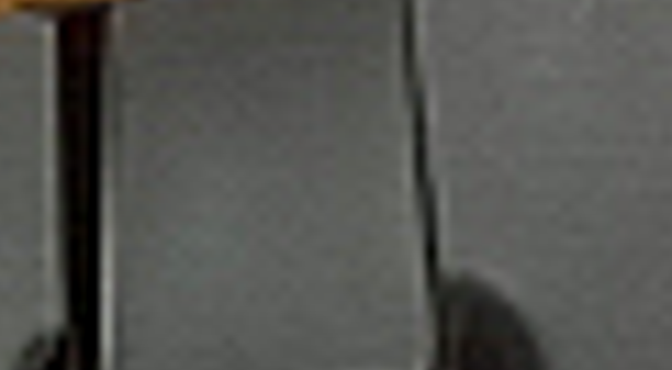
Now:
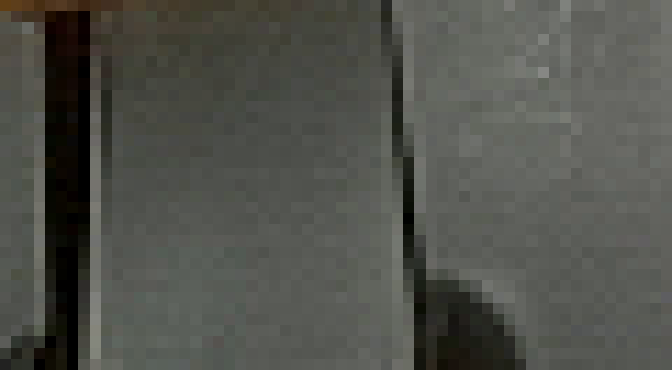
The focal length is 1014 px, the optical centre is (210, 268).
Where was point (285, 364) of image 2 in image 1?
[302, 362]
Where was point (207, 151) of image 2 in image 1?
[221, 147]
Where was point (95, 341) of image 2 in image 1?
[108, 341]
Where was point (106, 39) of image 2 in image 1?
[119, 36]
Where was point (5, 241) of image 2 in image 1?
[19, 239]
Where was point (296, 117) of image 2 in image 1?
[311, 113]
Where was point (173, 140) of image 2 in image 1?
[187, 136]
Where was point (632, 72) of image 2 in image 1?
[653, 68]
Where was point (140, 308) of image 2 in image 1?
[154, 305]
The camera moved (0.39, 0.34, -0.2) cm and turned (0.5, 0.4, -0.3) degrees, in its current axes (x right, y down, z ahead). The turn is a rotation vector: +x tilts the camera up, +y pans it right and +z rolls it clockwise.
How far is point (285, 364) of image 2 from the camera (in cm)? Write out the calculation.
In image 1: (302, 362)
Lens distortion: small
Without the rotation = (302, 362) rotated by (-0.5, -0.4, 0.3) degrees = (294, 371)
Shift in x = 294 - 285 = 9 px, too small to triangulate
Depth ~ 48.1 cm
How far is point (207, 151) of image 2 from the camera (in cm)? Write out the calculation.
In image 1: (221, 147)
Lens distortion: small
Without the rotation = (221, 147) rotated by (-0.5, -0.4, 0.3) degrees = (215, 156)
Shift in x = 215 - 207 = 8 px, too small to triangulate
Depth ~ 53.2 cm
